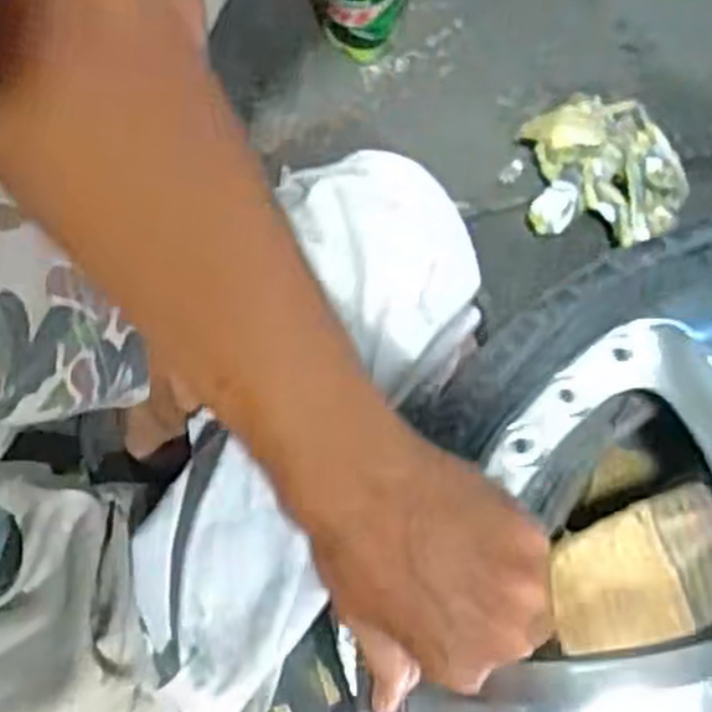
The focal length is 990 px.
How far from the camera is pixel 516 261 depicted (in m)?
0.707

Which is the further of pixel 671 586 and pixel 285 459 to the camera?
pixel 671 586

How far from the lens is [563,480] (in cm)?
52.1

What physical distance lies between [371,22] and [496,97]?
0.111 metres

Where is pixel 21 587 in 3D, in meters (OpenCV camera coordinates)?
(-0.201, 0.139, 0.582)

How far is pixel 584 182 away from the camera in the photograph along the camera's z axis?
26.62 inches

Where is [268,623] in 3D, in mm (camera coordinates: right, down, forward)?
(-48, 145, 534)

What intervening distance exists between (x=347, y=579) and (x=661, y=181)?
40.2cm

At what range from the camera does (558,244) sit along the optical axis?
701 mm

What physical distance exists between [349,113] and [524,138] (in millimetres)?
127

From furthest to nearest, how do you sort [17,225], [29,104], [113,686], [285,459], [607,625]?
[113,686]
[607,625]
[285,459]
[17,225]
[29,104]

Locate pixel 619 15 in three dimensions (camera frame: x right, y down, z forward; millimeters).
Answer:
(193, -250, 749)

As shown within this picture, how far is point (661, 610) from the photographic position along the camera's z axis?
466mm

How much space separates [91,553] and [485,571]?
0.287 metres

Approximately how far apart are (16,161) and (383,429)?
6.22 inches

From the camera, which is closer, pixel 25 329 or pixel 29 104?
pixel 29 104

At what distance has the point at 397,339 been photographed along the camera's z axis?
58.4 cm

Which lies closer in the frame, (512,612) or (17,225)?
(17,225)

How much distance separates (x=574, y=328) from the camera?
1.770ft

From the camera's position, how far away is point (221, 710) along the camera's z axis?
52.3 centimetres

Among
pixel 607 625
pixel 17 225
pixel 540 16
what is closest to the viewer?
pixel 17 225

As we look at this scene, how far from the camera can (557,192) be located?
0.683 m

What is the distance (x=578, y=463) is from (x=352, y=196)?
0.208 metres
